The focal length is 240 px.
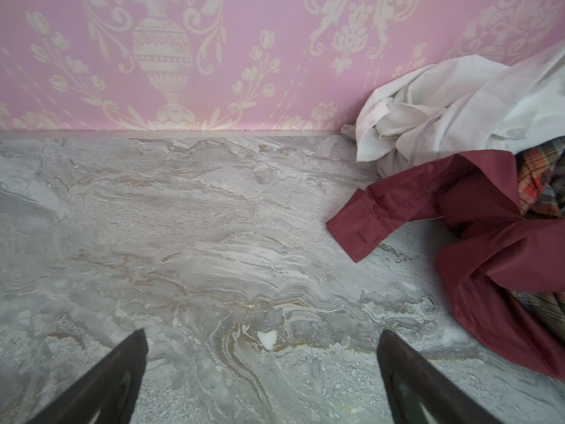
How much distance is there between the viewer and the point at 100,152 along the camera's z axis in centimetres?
34.8

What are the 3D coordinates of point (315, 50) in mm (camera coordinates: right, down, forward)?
(51, -239, 378)

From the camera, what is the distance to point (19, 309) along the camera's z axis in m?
0.22

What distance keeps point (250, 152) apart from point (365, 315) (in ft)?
0.94

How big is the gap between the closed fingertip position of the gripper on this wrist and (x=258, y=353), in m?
0.18

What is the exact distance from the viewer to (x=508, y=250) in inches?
11.35

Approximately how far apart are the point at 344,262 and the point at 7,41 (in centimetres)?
51.9

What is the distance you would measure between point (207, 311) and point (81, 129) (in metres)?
0.38

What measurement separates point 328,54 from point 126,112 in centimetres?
35.0

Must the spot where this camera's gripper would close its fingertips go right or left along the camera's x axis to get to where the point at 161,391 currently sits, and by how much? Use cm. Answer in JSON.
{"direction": "left", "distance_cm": 10.5}

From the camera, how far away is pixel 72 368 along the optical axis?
0.21 metres

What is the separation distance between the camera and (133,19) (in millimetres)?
292

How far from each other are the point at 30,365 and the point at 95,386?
0.25 meters

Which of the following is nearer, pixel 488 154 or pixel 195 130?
pixel 488 154

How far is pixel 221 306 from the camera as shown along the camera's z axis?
26.7cm

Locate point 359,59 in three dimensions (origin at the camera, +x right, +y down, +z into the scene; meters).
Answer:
(0.127, -0.238, 0.406)

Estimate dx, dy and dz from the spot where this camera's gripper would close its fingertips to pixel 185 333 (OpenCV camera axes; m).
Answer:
(-0.094, 0.070, 0.150)

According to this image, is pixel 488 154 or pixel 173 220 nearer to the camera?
pixel 488 154

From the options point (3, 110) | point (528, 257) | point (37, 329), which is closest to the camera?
point (37, 329)

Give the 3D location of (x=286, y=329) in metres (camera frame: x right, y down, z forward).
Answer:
(0.003, 0.122, 0.268)

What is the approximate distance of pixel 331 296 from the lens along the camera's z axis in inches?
11.79

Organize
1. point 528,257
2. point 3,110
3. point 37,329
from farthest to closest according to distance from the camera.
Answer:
1. point 3,110
2. point 528,257
3. point 37,329

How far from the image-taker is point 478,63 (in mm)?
381

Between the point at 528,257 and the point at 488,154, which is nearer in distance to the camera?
the point at 488,154

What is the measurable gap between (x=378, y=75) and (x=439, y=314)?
1.206 feet

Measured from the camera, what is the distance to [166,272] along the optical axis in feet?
0.90

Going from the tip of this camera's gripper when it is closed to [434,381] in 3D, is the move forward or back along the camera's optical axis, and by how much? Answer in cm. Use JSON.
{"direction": "back", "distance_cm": 2.2}
